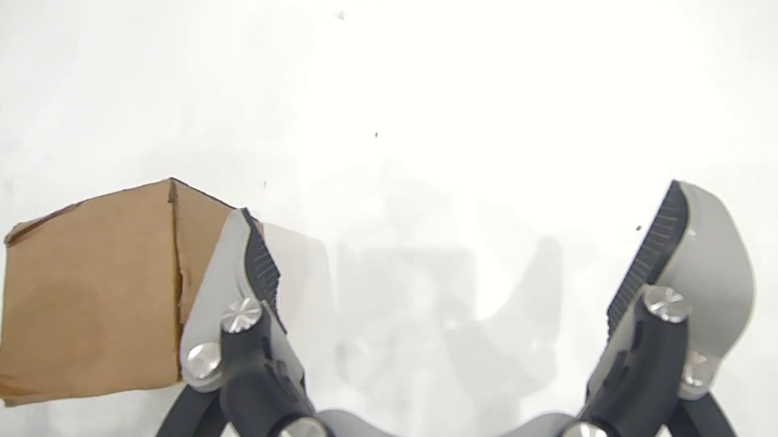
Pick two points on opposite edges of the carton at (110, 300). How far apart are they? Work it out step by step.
Real span ≈ 8.0 cm
Edges: (102, 394), (121, 191)
Span in pixels = √((121 - 102)² + (394 - 191)²) = 204 px
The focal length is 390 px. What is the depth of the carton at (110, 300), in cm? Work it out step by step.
Distance = focal length · real span / span in pixels = 390 · 8.0 / 204 = 15.3 cm
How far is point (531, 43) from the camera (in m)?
0.28
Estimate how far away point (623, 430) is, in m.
0.07
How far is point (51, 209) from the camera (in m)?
0.24
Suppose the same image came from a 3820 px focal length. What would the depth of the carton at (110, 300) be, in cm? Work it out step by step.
Distance = focal length · real span / span in pixels = 3820 · 8.0 / 204 = 149.8 cm
